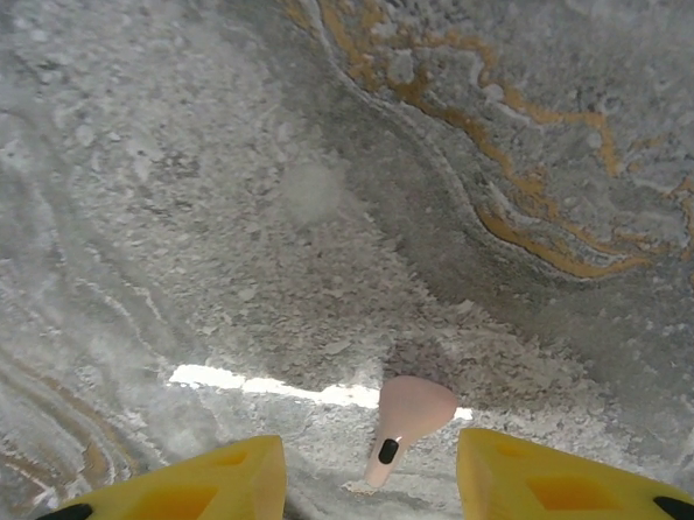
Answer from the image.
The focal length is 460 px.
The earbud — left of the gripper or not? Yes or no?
no
